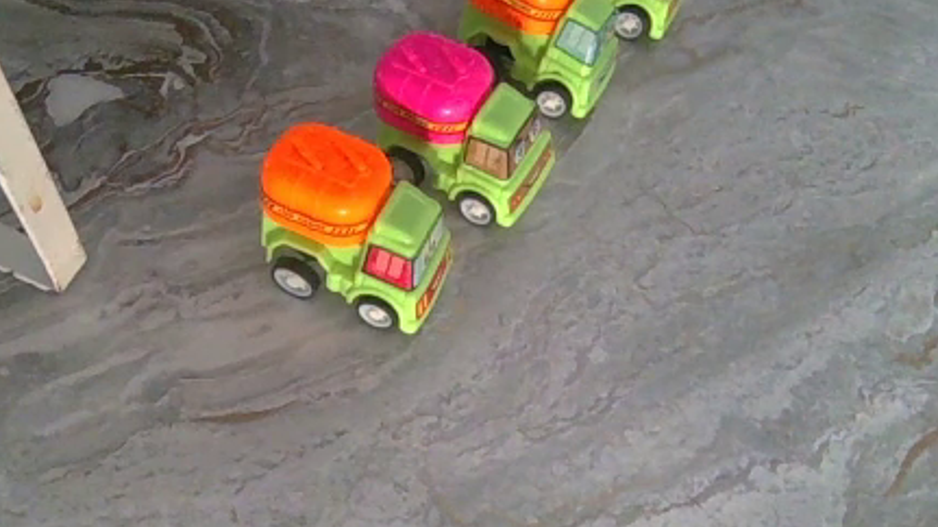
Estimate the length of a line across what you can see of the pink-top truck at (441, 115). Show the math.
Actual size: about 5.5 cm
Edges: (375, 71), (543, 184)
Size in the image = sqrt((543 - 375)^2 + (184 - 71)^2) = 202 px
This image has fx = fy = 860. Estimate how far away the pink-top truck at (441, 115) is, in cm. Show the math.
Distance = focal length * actual size / size in the image = 860 * 5.5 / 202 = 23.4 cm
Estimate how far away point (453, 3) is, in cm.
27.7
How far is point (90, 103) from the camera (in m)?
0.247
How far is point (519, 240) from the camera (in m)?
0.238
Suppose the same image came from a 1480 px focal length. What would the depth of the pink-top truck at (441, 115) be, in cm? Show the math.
Distance = focal length * actual size / size in the image = 1480 * 5.5 / 202 = 40.3 cm
